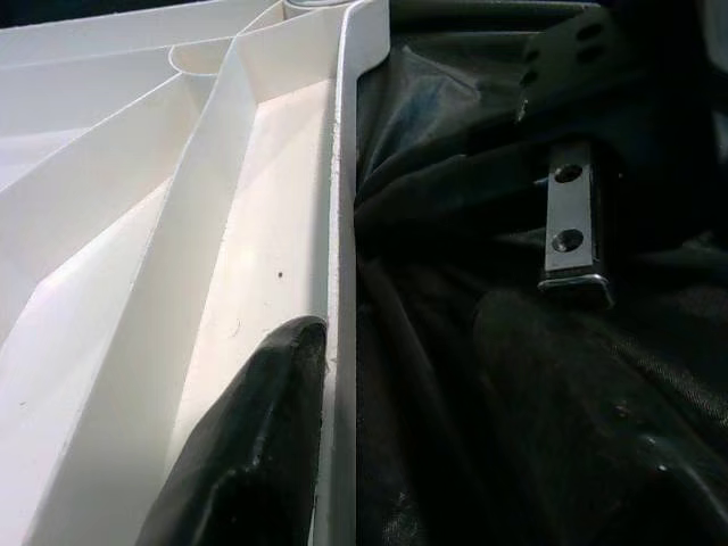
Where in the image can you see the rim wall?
(342, 226)

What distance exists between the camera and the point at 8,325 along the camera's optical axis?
0.158 m

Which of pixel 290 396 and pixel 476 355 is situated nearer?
pixel 290 396

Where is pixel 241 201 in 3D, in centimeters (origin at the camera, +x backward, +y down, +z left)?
(-18.5, -2.8, 5.2)

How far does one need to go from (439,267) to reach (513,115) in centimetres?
4.7

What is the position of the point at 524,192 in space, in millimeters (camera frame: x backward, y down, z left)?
(-121, -21, -41)

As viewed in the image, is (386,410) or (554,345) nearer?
(554,345)

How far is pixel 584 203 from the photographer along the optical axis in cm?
10.3

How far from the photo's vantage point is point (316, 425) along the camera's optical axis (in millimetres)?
82

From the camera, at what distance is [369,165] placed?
0.165 meters

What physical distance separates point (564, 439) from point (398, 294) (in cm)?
7.4

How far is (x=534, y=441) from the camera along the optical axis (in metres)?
0.074

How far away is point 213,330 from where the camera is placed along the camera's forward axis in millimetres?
142

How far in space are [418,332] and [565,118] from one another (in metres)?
0.064

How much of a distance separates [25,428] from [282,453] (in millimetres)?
108

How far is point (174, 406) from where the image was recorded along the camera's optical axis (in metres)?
0.123

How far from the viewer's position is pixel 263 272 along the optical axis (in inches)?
6.08
